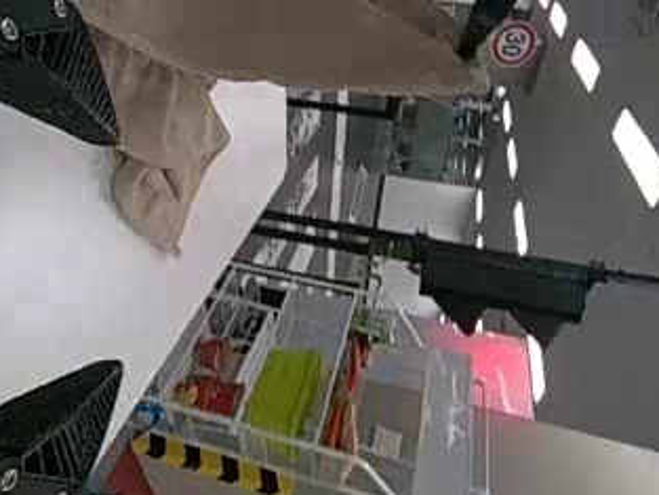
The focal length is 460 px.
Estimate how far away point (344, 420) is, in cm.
152.9
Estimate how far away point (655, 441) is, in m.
2.865
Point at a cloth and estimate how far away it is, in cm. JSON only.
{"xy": [173, 131], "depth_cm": 44.4}
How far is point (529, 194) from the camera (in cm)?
683.3
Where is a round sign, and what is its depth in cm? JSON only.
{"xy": [516, 36], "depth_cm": 494.4}
